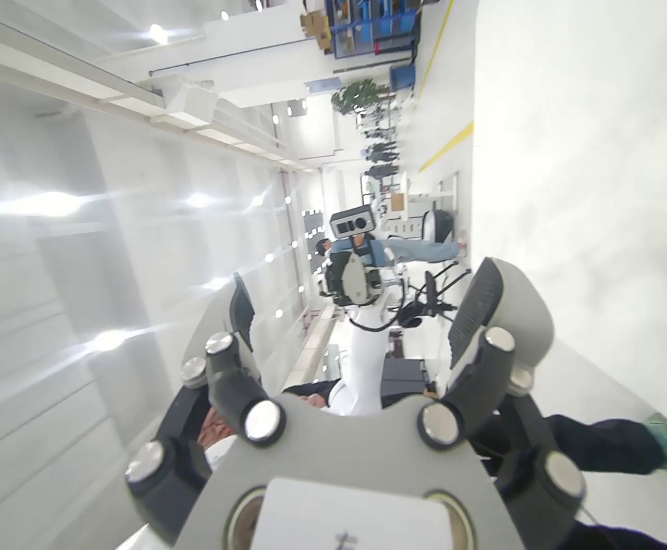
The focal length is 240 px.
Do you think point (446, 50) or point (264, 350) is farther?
point (264, 350)

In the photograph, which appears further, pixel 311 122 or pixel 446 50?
pixel 311 122

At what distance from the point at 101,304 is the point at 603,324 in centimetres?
589.7

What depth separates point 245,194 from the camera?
6.408 meters

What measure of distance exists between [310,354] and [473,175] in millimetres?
7383

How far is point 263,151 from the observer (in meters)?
6.554

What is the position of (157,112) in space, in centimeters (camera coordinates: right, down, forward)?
(-399.5, -295.3, 473.4)

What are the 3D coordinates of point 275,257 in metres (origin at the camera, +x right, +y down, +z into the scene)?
(-2.419, -0.005, 7.260)

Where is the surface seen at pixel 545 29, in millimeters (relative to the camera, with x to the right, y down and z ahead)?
(243, -287, 292)

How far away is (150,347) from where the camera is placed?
14.989 ft

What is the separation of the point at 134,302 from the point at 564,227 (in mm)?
5992

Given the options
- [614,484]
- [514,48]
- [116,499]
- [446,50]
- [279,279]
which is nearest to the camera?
[514,48]

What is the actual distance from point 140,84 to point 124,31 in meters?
0.810

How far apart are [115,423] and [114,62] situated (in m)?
6.555

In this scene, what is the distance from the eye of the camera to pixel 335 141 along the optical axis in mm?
7227

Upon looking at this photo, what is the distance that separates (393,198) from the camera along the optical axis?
3095 mm

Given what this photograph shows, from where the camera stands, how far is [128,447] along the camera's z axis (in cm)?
425.8

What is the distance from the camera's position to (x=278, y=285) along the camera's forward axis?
286.90 inches

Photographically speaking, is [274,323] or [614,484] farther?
[274,323]

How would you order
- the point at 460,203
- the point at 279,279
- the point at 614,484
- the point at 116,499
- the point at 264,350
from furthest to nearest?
the point at 279,279
the point at 264,350
the point at 116,499
the point at 460,203
the point at 614,484

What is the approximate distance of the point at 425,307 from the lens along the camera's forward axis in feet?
8.523

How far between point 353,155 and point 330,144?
0.853m

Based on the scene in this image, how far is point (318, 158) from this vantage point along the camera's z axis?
7.558 meters
